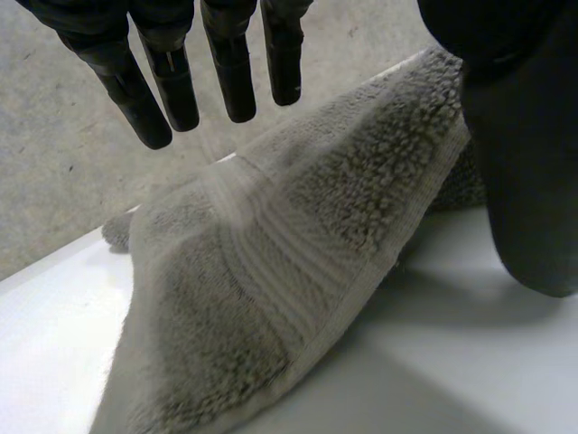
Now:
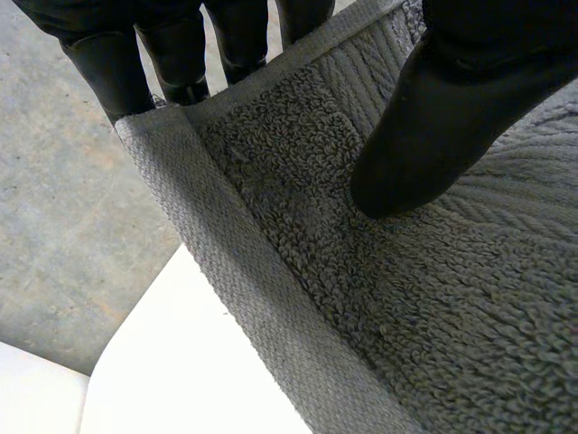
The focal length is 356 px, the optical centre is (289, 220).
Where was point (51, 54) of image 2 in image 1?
out of view
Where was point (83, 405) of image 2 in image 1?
out of view
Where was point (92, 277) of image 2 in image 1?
out of view
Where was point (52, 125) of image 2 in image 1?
out of view
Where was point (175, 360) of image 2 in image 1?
out of view
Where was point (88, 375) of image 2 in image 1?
out of view
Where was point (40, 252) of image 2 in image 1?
out of view
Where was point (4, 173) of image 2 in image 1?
out of view
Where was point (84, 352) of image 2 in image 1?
out of view
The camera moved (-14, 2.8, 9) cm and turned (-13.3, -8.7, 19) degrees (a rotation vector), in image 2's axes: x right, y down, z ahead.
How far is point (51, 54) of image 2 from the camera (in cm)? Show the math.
Match in image 1: out of view, so can't triangulate
Estimated depth ≈ 41.2 cm
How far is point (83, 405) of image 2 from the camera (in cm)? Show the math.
Match in image 1: out of view, so can't triangulate
Estimated depth ≈ 42.0 cm
